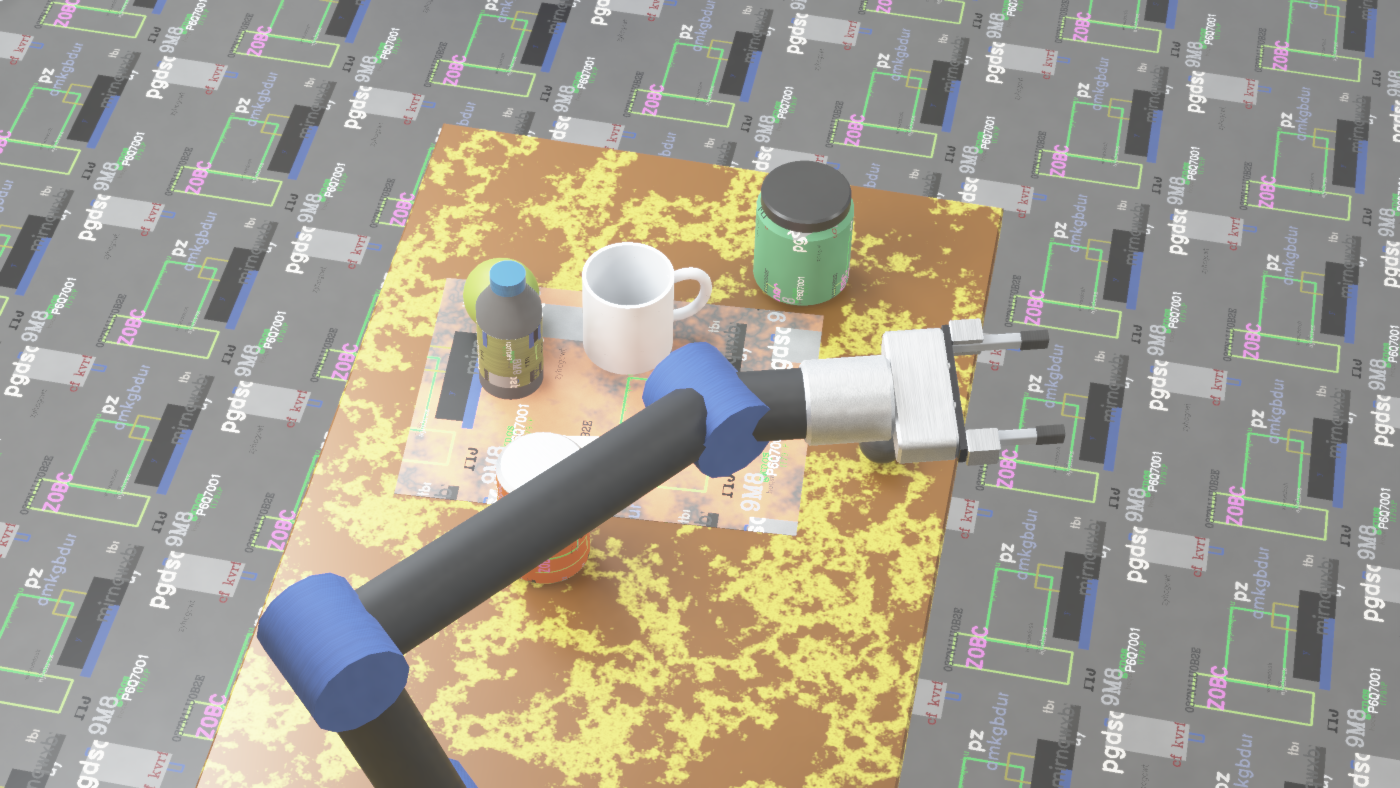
<question>How far is the jar located at 803,233 from me, looking through this camera, in feet? A rough figure will do. Spell it out.</question>
<answer>eight feet</answer>
<question>Find the distance between the jar located at 803,233 and the bottle located at 509,334. (in feet) A rough figure will do. Spell it out.</question>
<answer>one foot</answer>
<question>In terms of distance from the camera, does the surface at 28,373 exceed the mug located at 633,306? (yes/no)</question>
<answer>yes</answer>
<question>The bottle located at 509,334 or the surface at 256,243: which one is nearer the camera?</question>
<answer>the bottle located at 509,334</answer>
<question>Please determine how far apart the surface at 1370,506 and the mug located at 633,306 are. (in feet) A rough figure will do. Spell it out.</question>
<answer>five feet</answer>
<question>Find the distance between the surface at 774,190 and the camera. (in feet) A rough figure will do. Spell it out.</question>
<answer>nine feet</answer>
<question>Who's closer to the camera, the surface at 1370,506 or the surface at 746,353?</question>
<answer>the surface at 746,353</answer>
<question>What's the range from the camera to the surface at 1311,311, in feet? A rough figure will do. Spell it out.</question>
<answer>thirteen feet</answer>
